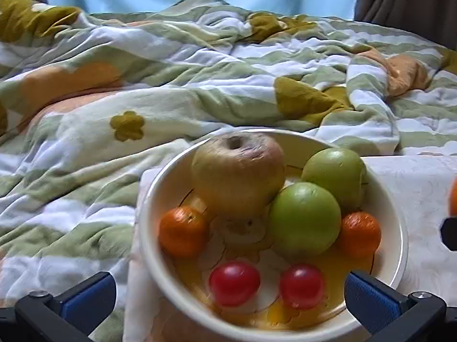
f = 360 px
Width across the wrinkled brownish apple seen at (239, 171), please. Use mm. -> roughly 65 mm
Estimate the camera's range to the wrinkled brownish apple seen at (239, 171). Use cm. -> I'd say 24.0 cm.
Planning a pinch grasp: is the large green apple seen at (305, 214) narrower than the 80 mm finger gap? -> Yes
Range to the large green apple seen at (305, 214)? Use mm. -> The camera is 230 mm from the large green apple seen at (305, 214).
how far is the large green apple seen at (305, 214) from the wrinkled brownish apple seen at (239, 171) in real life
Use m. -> Straight line: 0.053 m.
